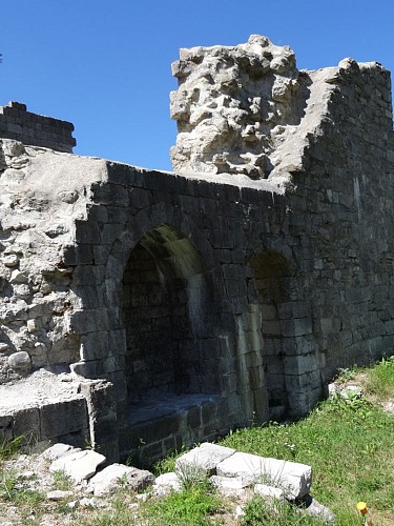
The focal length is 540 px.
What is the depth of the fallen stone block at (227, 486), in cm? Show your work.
Endpoints: (209, 480), (250, 483)
Physical size ≈ 32.4 cm
Apparent size = sqrt((250 - 209)^2 + (483 - 480)^2) = 41 px
Depth = focal length * physical size / apparent size = 540 * 32.4 / 41 = 426.7 cm
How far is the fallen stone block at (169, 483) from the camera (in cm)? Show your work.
Endpoints: (153, 485), (182, 485)
Physical size ≈ 23.7 cm
Apparent size = 182 - 153 = 29 px
Depth = focal length * physical size / apparent size = 540 * 23.7 / 29 = 441.3 cm
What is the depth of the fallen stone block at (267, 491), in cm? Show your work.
Endpoints: (253, 488), (284, 495)
Physical size ≈ 23.9 cm
Apparent size = sqrt((284 - 253)^2 + (495 - 488)^2) = 32 px
Depth = focal length * physical size / apparent size = 540 * 23.9 / 32 = 403.3 cm
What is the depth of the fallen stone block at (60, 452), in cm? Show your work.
Endpoints: (41, 455), (80, 448)
Physical size ≈ 34.6 cm
Apparent size = sqrt((80 - 41)^2 + (455 - 448)^2) = 40 px
Depth = focal length * physical size / apparent size = 540 * 34.6 / 40 = 467.1 cm
